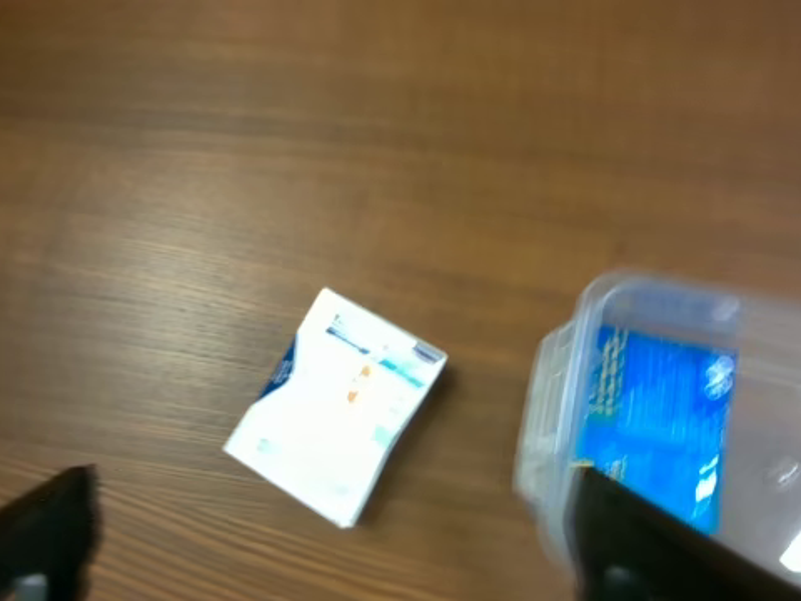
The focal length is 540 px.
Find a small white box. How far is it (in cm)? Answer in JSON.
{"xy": [319, 431], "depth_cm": 29.5}
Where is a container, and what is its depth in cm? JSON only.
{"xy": [786, 493], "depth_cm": 31.4}
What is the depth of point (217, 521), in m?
0.336
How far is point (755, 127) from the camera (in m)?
0.362
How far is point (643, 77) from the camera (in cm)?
37.5
